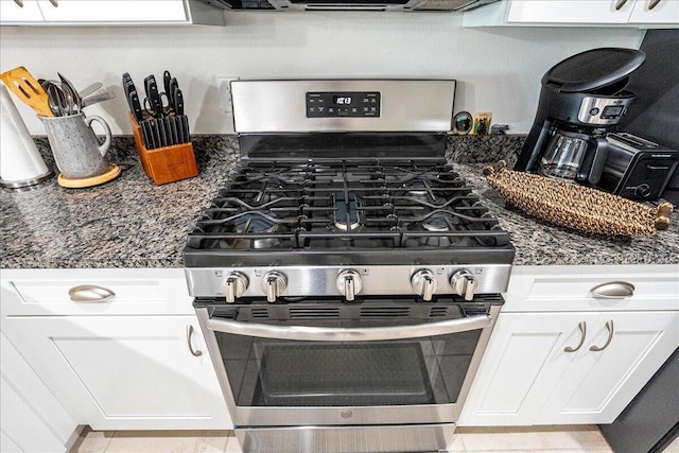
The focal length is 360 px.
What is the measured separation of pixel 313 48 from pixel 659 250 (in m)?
1.14

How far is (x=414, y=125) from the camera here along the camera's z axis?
1.28 metres

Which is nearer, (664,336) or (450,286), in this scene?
(450,286)

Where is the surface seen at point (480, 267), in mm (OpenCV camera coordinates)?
(320, 94, 823)

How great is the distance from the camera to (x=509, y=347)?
1.04m

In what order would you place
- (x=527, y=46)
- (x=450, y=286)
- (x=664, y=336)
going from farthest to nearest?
(x=527, y=46) > (x=664, y=336) > (x=450, y=286)

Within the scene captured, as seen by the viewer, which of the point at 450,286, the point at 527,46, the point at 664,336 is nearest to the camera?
the point at 450,286

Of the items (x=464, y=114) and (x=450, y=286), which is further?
(x=464, y=114)

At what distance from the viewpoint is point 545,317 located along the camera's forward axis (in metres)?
0.97

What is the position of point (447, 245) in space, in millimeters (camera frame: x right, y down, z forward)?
(254, 45, 851)

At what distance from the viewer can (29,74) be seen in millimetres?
1021

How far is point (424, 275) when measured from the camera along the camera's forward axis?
31.6 inches

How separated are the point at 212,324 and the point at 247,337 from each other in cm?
10

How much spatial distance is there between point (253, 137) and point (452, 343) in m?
0.92

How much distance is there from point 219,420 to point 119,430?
404 millimetres

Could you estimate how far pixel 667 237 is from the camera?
0.92 metres

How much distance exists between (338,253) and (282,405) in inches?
22.9

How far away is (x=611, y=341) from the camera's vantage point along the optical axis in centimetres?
103

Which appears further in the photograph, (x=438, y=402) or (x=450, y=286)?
(x=438, y=402)

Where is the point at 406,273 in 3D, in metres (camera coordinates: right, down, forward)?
(0.15, 0.11, 0.82)

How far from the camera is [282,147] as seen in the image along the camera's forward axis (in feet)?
4.25

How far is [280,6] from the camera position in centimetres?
108

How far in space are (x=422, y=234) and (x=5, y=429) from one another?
126 centimetres
